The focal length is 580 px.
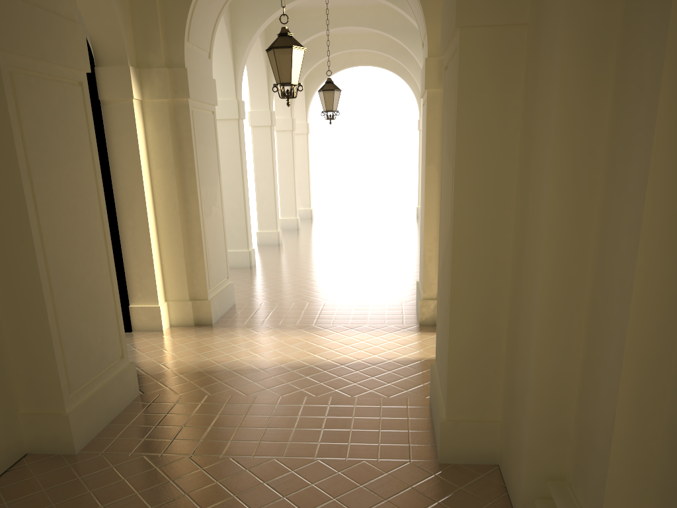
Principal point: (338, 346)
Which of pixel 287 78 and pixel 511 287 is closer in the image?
pixel 511 287

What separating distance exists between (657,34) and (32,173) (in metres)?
4.75

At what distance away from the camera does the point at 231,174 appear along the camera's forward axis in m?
14.2

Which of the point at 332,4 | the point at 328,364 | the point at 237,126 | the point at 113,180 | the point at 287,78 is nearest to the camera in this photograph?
the point at 287,78

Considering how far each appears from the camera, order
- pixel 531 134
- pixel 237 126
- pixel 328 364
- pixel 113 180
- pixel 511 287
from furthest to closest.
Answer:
1. pixel 237 126
2. pixel 113 180
3. pixel 328 364
4. pixel 511 287
5. pixel 531 134

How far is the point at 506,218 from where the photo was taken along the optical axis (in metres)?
4.63

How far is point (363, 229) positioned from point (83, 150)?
1649 cm

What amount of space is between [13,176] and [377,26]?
14.3 metres

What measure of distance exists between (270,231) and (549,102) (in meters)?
15.4

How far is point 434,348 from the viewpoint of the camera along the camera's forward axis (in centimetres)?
839

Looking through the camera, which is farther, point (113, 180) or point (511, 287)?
point (113, 180)

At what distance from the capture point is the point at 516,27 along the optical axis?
4199mm

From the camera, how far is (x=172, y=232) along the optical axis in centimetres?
940

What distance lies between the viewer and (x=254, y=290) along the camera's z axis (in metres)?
12.3

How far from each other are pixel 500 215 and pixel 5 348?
457cm

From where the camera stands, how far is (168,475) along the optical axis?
5.24 meters

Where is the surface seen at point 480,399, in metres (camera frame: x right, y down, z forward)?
(1.26, 0.47, 5.14)

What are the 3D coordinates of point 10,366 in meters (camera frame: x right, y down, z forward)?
(-3.08, 0.19, 5.44)

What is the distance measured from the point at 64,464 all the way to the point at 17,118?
10.2 ft

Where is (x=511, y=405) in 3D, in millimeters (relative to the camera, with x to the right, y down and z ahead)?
(1404, 477, 4702)

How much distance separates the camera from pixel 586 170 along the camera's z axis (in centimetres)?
353

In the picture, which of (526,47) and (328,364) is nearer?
(526,47)

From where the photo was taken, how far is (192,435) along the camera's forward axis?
19.6ft
